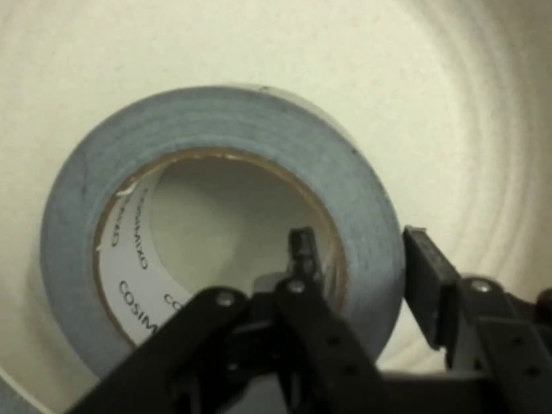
> whether the surface at (x=507, y=309) is farther from the viewer than the surface at (x=473, y=178)
No.
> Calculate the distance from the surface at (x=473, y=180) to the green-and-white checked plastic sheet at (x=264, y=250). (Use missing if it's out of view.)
missing
> Any tape in view?
Yes.
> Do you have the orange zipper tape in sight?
No.
> Looking at this photo, what's the depth of the plate at (x=250, y=34)? (Use missing if it's out of view.)
~7.3 inches.
